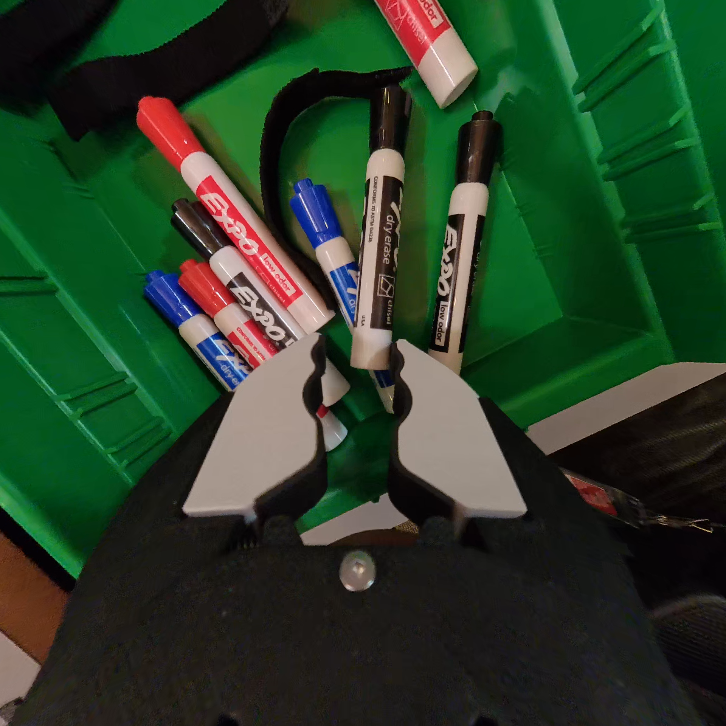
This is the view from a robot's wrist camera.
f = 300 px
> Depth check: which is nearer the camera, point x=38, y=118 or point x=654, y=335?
point x=654, y=335
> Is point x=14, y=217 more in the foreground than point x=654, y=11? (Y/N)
N
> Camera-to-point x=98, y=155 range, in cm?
15 centimeters
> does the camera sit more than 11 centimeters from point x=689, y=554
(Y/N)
Y
